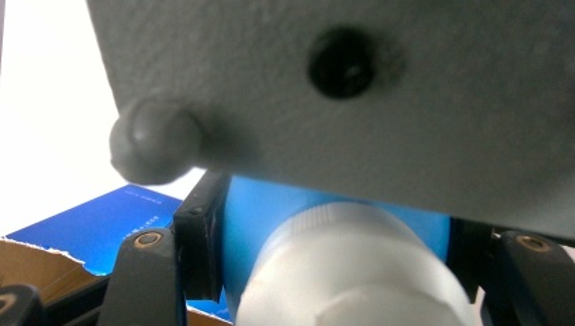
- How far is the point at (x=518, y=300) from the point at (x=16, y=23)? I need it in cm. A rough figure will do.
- About 52 cm
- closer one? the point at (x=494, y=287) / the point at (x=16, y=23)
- The point at (x=494, y=287)
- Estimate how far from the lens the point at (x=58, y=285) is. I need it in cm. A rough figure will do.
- About 30 cm
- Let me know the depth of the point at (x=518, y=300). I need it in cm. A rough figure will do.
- About 7 cm
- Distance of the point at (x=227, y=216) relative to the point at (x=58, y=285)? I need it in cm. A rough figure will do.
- About 32 cm
